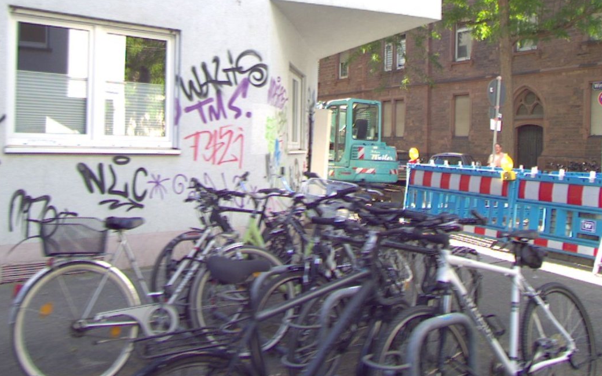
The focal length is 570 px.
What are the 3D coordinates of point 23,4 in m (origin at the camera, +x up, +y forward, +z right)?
(1.73, 5.35, -2.74)

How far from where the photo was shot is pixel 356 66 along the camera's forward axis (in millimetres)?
34217

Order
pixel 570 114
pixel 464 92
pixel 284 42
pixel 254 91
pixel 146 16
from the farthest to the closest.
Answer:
pixel 464 92 > pixel 570 114 > pixel 284 42 > pixel 254 91 > pixel 146 16

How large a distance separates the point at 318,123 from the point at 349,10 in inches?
108

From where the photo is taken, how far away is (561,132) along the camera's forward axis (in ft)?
78.2

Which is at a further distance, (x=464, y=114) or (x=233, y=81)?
(x=464, y=114)

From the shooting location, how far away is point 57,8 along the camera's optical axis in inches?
218

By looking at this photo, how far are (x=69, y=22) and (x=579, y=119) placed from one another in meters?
21.9

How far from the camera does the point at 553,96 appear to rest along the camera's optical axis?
23908 millimetres

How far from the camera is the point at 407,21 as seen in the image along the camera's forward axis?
9.61 meters

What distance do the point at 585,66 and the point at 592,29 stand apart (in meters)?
4.22

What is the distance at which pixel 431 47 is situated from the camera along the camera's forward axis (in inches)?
1153

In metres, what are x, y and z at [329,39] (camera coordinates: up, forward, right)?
(2.74, 10.84, 0.53)

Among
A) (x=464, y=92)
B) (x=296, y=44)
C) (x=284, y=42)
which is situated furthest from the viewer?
(x=464, y=92)

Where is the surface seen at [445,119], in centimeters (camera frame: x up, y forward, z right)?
(328, 2867, 709)

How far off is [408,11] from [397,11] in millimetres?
193

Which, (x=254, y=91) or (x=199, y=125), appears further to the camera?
(x=254, y=91)

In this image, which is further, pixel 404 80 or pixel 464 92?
pixel 464 92

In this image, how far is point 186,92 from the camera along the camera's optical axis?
6.46 m

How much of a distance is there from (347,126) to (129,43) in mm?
5941

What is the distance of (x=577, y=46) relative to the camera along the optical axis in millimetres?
22918

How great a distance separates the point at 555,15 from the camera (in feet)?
62.3

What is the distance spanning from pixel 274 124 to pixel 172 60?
2.02m
